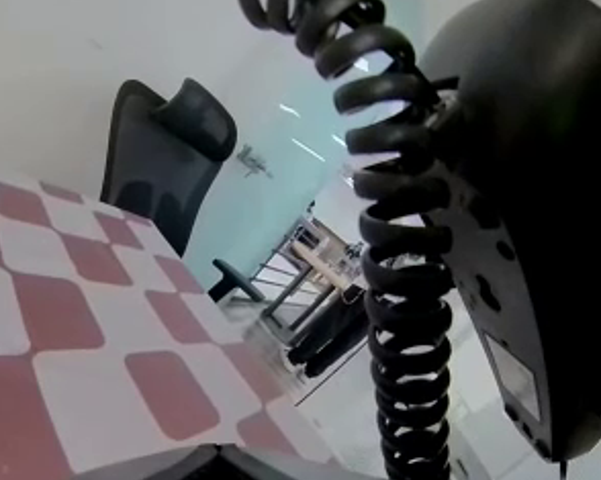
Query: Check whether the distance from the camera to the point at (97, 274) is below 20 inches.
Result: yes
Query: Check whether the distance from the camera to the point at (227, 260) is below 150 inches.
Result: yes
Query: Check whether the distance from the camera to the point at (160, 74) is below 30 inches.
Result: no
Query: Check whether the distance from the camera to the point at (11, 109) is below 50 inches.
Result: yes
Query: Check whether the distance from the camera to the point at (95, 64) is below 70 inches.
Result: yes
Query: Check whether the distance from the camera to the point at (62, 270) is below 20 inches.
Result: yes
